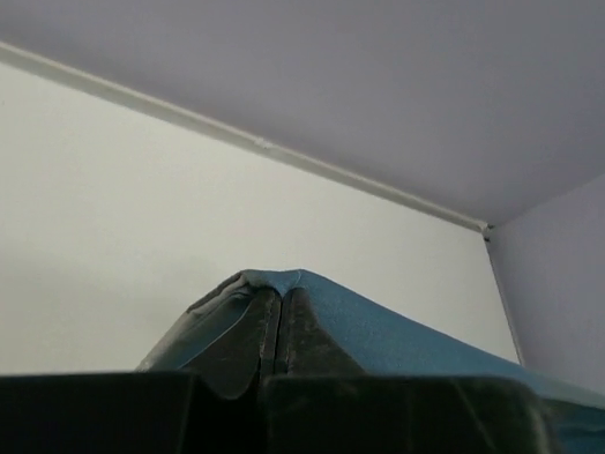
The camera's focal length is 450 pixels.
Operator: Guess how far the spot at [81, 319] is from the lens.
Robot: Looks like 40 cm.
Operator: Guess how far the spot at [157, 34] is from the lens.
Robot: Looks like 50 cm.
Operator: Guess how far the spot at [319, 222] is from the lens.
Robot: Looks like 64 cm.
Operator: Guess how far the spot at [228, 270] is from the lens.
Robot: Looks like 51 cm.
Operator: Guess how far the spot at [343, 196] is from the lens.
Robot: Looks like 70 cm.
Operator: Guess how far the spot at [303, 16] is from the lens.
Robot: Looks like 49 cm.
